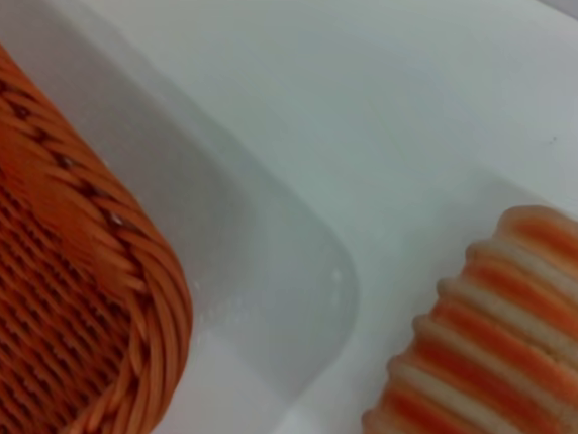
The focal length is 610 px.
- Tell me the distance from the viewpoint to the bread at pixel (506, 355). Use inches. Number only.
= 7.5
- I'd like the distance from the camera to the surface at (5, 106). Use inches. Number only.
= 7.5
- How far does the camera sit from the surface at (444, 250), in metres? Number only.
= 0.232
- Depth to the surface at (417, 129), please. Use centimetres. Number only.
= 24.9
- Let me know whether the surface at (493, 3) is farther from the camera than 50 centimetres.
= No
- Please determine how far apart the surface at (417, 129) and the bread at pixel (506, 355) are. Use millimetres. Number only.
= 99
